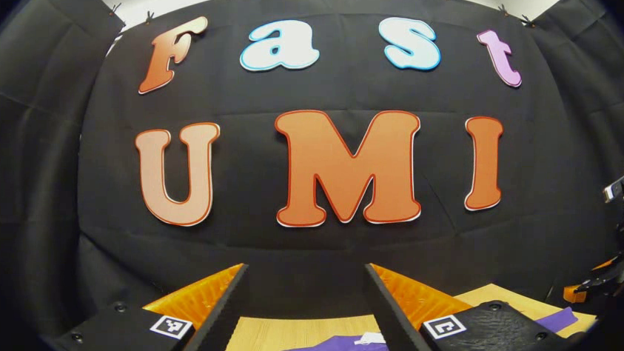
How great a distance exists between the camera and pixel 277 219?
61.1 centimetres

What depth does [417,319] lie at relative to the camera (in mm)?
78

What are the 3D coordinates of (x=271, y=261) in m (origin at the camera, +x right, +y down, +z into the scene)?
(-0.115, 0.280, 0.629)

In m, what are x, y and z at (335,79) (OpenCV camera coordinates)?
(0.069, -0.310, 0.623)

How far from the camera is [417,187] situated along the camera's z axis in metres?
0.606

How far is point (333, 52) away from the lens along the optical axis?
0.629m

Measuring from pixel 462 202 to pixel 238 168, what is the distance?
664 millimetres

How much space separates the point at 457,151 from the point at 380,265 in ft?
1.449

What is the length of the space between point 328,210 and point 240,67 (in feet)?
1.808

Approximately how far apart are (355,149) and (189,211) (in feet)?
1.696

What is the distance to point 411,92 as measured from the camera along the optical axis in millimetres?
608

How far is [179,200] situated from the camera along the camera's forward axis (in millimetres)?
638

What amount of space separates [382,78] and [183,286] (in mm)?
994

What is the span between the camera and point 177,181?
2.092ft

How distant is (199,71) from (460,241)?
105.6 cm

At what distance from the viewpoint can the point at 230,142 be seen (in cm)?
62.2

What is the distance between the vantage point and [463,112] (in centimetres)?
60.7

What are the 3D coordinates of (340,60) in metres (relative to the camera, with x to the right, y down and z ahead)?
(0.086, -0.389, 0.627)
